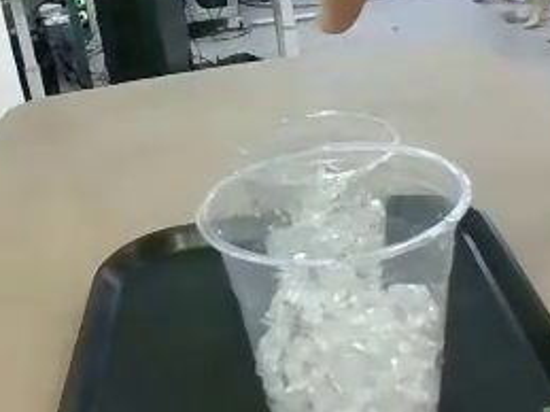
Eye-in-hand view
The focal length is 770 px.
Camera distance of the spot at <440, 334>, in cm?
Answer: 25.9
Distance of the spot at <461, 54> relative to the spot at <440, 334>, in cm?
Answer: 63.1
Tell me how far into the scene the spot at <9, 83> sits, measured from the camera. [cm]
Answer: 202.6
